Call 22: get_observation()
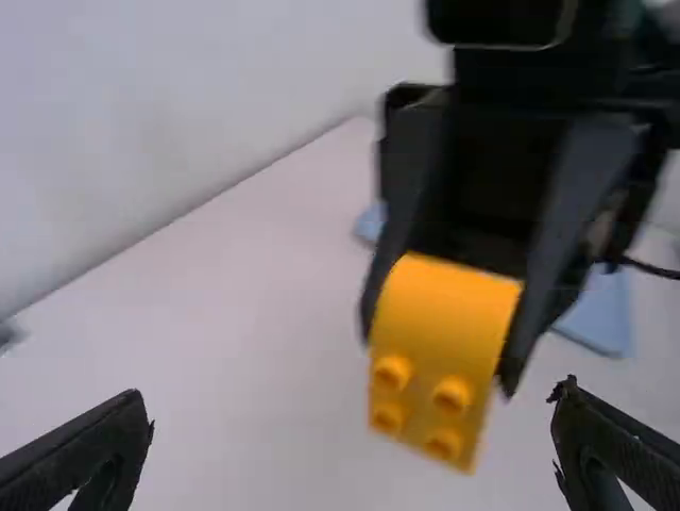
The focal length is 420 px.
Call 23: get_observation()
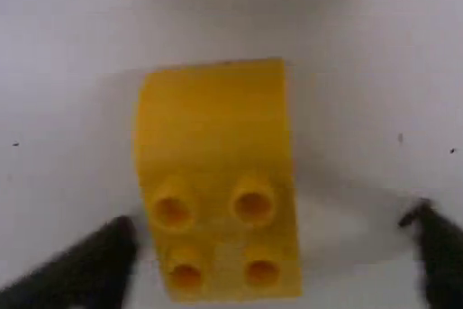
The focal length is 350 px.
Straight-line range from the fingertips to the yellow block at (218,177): 4 cm.
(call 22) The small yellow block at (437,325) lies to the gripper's right.
